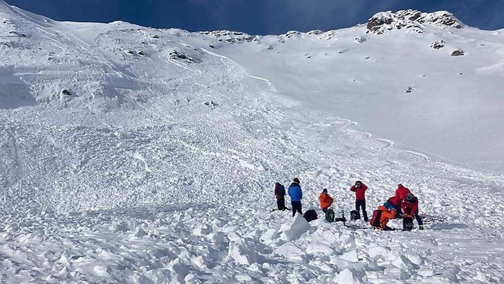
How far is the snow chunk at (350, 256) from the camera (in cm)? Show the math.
Edges: (339, 257), (358, 257)
True span: about 34.9 cm
Apparent span = 358 - 339 = 19 px
Focal length: about 390 px
Distance from the camera = focal length * true span / apparent span = 390 * 34.9 / 19 = 716.4 cm
